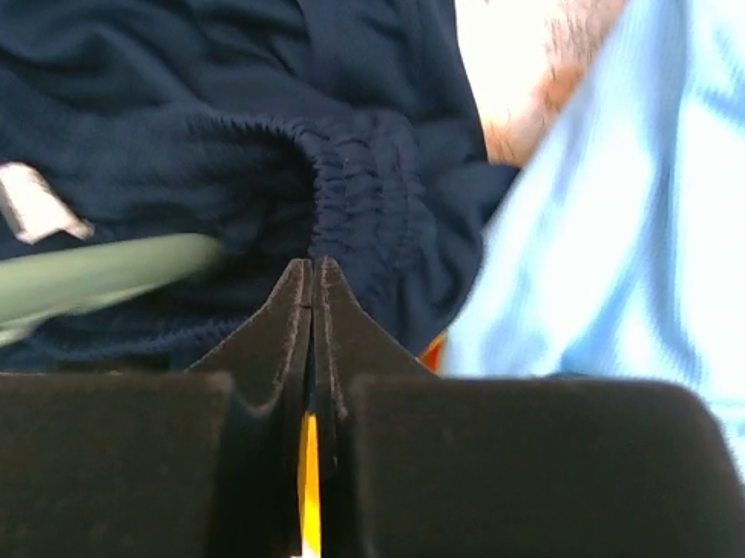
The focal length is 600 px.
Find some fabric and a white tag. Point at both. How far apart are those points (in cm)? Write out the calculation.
Fabric: at (650, 232), depth ≈ 19.0 cm
White tag: at (31, 206), depth ≈ 24.3 cm
Gap in the image plane ≈ 22.2 cm
Depth gap = 24.3 - 19.0 = 5.3 cm
Distance = sqrt(gap in the image plane^2 + depth gap^2) = sqrt(22.2^2 + 5.3^2) = 22.8 cm
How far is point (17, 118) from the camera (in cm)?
24.6
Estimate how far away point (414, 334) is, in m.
0.20
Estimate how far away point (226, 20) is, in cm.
23.7
